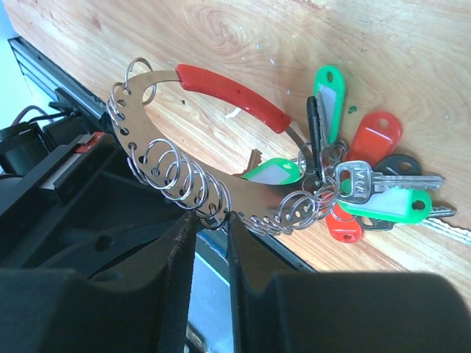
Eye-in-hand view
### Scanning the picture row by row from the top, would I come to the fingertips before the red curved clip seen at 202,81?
no

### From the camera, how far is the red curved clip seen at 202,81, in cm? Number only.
17.3

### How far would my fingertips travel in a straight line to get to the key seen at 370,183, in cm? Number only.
8.9

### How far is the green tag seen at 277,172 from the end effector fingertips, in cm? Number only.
6.3

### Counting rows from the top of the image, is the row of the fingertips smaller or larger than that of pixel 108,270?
smaller

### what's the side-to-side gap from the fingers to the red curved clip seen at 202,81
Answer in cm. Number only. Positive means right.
-0.6

